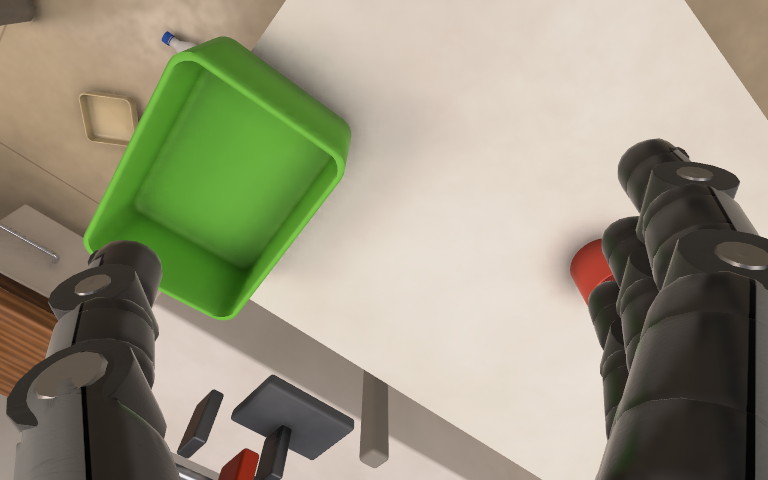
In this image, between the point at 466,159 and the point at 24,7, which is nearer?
the point at 466,159

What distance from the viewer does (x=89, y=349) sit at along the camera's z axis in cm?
9.1

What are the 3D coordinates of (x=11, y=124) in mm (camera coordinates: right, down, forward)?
(-1085, -336, 1313)

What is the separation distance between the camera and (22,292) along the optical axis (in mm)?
1176

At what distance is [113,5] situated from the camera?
3.786ft

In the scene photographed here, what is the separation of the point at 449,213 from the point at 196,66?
1.095 feet

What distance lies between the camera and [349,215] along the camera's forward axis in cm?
58.5

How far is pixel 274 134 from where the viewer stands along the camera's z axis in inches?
20.58

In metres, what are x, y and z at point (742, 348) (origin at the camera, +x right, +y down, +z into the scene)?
(0.042, 0.013, 0.053)

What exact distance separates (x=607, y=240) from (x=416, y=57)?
40.9 cm

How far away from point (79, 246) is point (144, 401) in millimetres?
1566

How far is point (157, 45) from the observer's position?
1.203 metres

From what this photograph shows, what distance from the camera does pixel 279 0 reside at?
45.19 inches

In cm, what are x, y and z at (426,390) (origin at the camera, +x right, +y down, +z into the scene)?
(7.1, 25.2, 75.6)

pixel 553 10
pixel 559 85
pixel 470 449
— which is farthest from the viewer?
pixel 470 449

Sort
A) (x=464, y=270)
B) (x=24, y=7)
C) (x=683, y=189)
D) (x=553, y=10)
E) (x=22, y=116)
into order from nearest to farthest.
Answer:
(x=683, y=189), (x=553, y=10), (x=464, y=270), (x=24, y=7), (x=22, y=116)

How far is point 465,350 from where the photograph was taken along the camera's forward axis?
708 millimetres

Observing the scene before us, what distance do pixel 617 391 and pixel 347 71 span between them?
45.4 cm

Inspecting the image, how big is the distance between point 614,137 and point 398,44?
0.276m

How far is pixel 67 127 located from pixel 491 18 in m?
1.344

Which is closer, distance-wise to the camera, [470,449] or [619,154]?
[619,154]

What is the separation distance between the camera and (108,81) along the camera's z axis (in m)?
1.250

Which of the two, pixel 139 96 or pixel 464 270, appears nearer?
pixel 464 270
